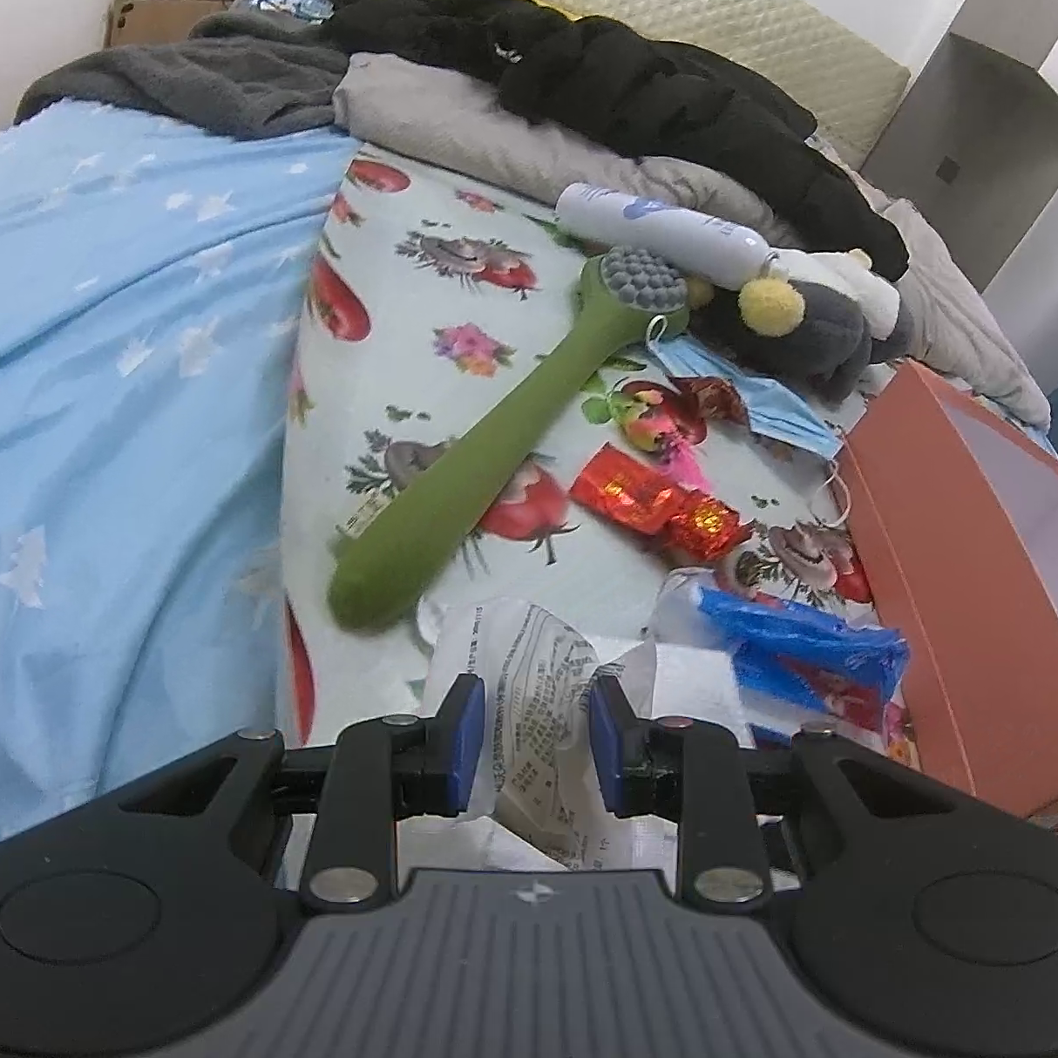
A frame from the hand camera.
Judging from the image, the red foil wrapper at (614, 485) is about 9.7 centimeters long.
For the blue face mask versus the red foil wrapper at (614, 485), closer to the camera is the red foil wrapper.
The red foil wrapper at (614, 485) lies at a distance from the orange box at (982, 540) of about 23.4 centimeters.
